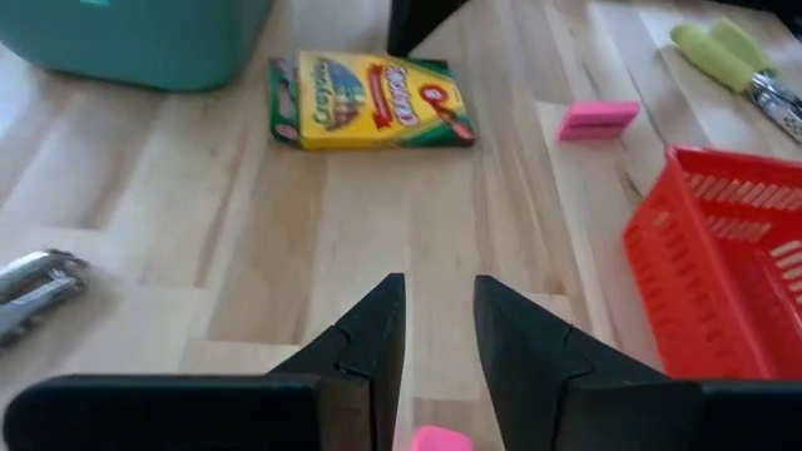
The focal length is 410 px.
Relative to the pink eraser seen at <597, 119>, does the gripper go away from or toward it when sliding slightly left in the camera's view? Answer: Away from.
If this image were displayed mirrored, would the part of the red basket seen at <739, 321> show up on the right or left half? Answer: Left.
